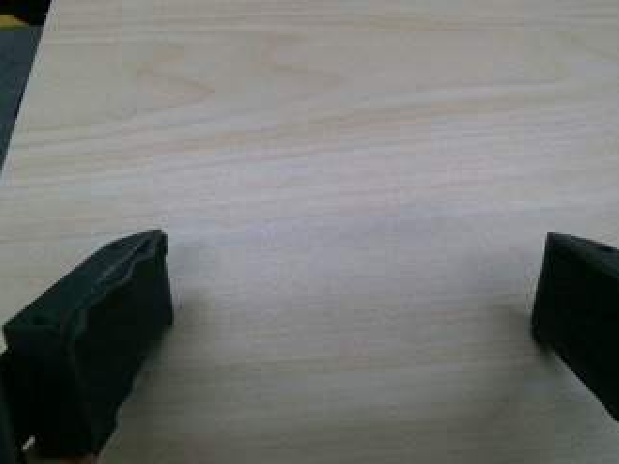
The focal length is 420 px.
From where the picture was taken, point (298, 370) is about 9.3cm away.
The distance between the lens and point (147, 221) is 11.1cm.
From where the picture was taken, point (153, 163) is about 11.9cm away.
The distance from the camera to point (12, 33) is 103.1cm.
